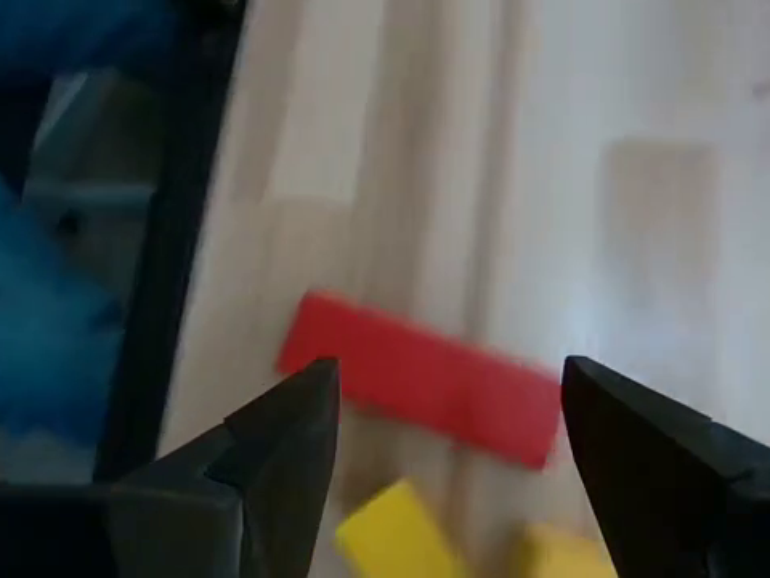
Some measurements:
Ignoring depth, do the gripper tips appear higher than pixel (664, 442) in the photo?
yes

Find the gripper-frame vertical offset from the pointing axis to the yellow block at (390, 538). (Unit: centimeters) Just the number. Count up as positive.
-6.3

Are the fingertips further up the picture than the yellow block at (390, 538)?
yes

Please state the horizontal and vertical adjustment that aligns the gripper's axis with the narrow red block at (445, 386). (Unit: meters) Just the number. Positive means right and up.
0.003, -0.027

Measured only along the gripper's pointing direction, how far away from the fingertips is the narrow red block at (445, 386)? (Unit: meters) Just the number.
0.043

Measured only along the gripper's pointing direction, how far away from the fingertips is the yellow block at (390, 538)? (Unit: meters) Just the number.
0.019

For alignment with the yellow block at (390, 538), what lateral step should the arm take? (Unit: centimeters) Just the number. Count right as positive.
-1.4

